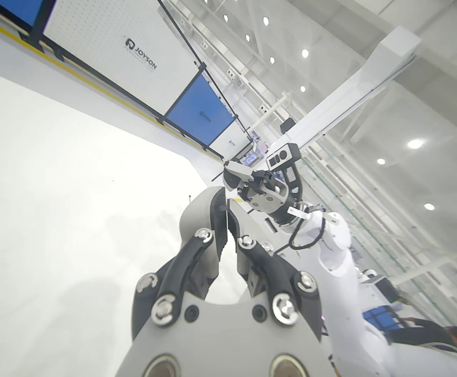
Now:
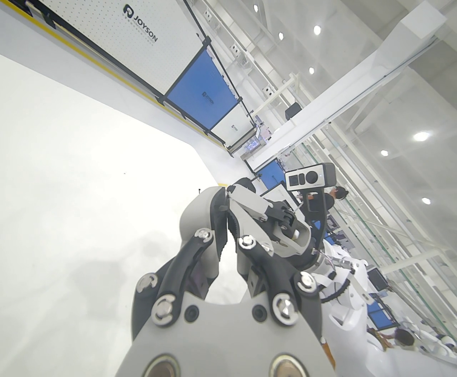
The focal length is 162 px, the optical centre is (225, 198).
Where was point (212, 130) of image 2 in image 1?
[210, 146]
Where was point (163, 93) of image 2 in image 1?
[163, 113]
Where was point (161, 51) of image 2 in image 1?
[161, 77]
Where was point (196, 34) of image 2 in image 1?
[193, 62]
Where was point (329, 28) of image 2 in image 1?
[315, 51]
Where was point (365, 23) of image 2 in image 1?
[350, 42]
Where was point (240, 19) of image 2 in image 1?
[234, 47]
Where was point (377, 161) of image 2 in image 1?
[375, 169]
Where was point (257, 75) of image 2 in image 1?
[252, 95]
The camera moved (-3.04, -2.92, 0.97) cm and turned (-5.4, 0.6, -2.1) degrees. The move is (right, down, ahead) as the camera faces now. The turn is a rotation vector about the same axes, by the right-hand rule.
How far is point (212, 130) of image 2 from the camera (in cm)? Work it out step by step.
Same point in image 1: (210, 146)
Lens distortion: small
Corrected for the turn = (210, 146) rotated by (5.4, -0.6, 2.1) degrees = (210, 128)
Disparity in x = 210 − 212 = -2 px, too small to triangulate
Depth ≈ 340.0 cm
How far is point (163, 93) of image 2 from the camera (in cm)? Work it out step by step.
Same point in image 1: (163, 113)
Lens distortion: small
Corrected for the turn = (163, 113) rotated by (5.4, -0.6, 2.1) degrees = (161, 90)
Disparity in y = 90 − 93 = -3 px, too small to triangulate
Depth ≈ 215.3 cm
